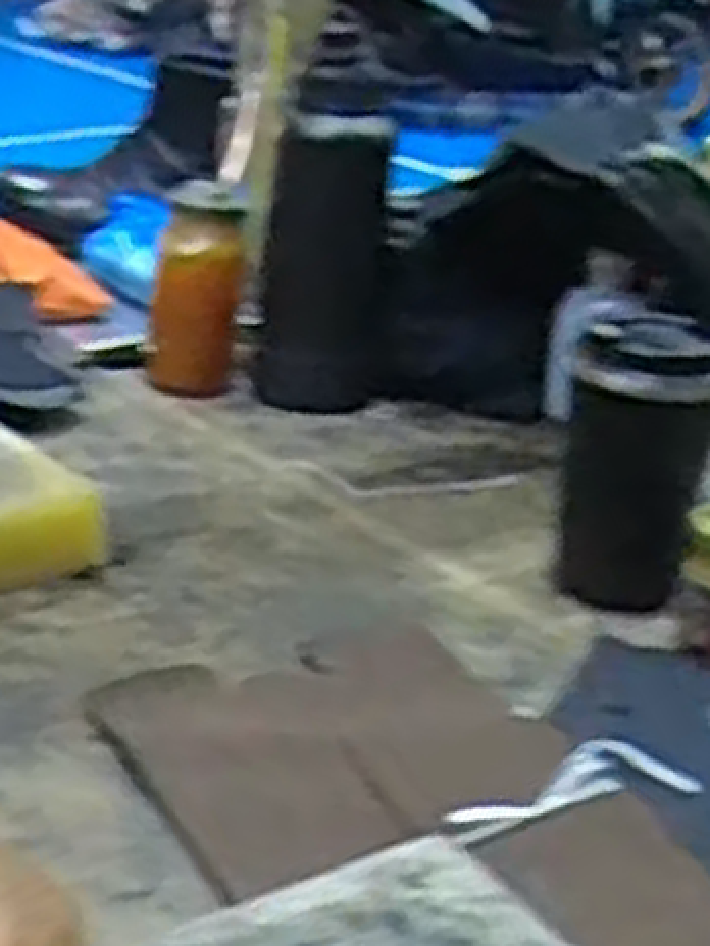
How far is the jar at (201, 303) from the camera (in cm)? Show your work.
Opposite edges: (214, 182), (182, 396)
Physical span ≈ 15.2 cm
Apparent span = √((214 − 182)² + (396 − 182)²) = 216 px
Focal length ≈ 1580 px
Distance = focal length × physical span ÷ apparent span = 1580 × 15.2 ÷ 216 = 111.2 cm
